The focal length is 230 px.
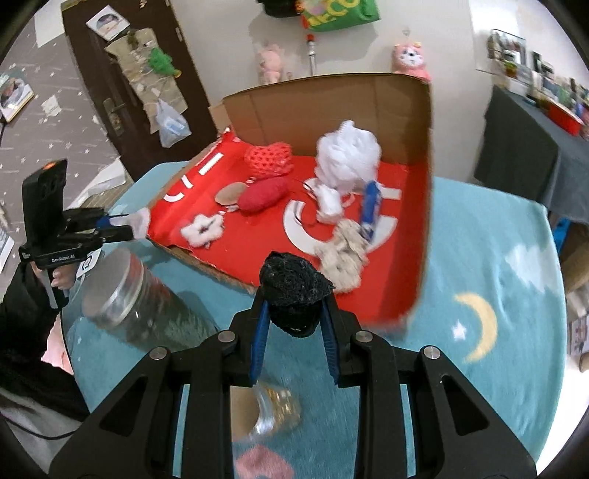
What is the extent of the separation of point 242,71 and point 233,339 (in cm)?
156.1

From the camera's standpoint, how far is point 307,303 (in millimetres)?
94

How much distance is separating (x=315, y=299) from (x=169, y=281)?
24.7cm

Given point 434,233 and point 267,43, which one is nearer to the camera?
point 434,233

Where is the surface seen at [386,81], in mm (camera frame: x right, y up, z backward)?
(120, 196, -223)

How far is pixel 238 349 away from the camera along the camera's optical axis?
0.074 meters

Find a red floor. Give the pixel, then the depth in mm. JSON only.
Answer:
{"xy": [258, 251], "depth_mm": 257}

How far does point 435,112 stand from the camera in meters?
0.843

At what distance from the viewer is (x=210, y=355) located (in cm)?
6.6

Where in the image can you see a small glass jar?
(276, 413)

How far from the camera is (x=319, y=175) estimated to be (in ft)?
0.954

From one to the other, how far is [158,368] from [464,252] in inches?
10.36

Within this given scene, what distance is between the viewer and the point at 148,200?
46.7 centimetres

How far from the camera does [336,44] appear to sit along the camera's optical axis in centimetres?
81.3

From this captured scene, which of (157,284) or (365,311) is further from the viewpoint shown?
(365,311)

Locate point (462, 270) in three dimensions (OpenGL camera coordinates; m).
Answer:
(0.169, -0.035, -0.177)

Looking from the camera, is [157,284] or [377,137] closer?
[157,284]

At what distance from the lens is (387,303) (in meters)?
0.175

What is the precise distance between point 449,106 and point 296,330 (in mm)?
1216
